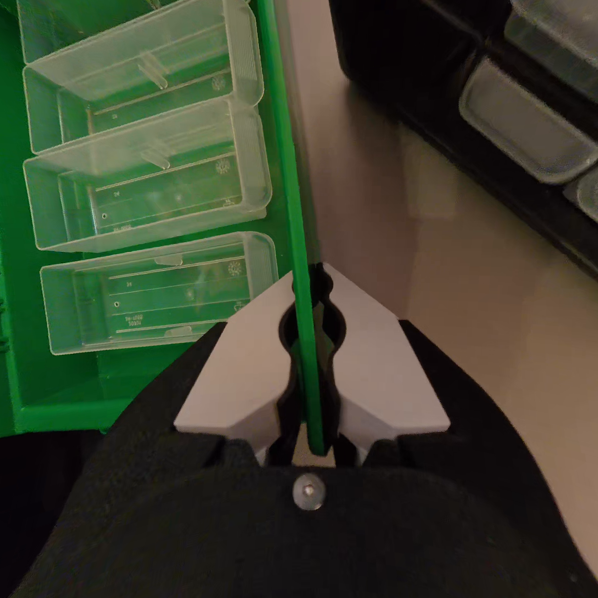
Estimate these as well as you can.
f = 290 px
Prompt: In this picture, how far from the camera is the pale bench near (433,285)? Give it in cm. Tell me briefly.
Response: It's roughly 16.5 cm from the lens.

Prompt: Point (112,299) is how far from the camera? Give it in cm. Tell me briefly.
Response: Approximately 19.5 cm.

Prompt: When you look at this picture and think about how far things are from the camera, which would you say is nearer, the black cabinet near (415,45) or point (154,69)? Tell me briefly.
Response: The black cabinet near (415,45).

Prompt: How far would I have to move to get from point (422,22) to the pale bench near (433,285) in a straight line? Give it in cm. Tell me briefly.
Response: Roughly 12.2 cm in a straight line.

